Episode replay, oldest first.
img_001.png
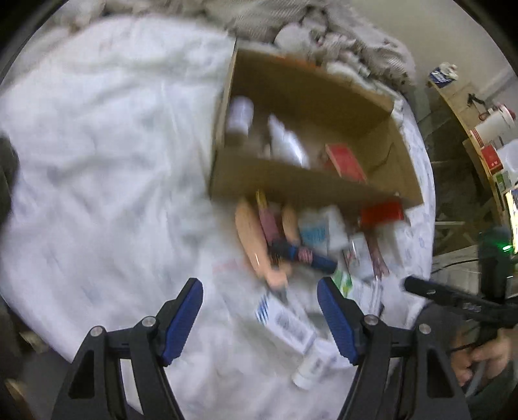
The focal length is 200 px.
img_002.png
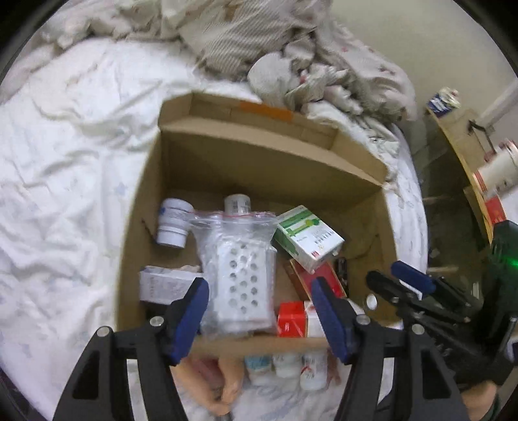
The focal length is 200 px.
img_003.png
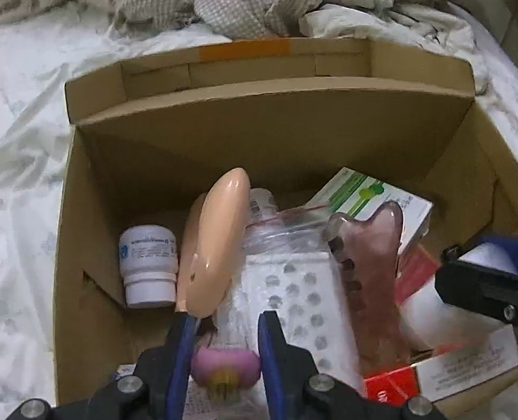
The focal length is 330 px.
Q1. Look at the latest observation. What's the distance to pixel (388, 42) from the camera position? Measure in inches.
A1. approx. 13 inches

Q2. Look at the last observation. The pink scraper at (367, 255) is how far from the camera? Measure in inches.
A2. approx. 7 inches

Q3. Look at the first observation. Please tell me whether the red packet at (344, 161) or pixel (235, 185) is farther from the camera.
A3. the red packet at (344, 161)

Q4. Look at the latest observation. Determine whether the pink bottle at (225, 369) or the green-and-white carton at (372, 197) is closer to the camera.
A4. the pink bottle

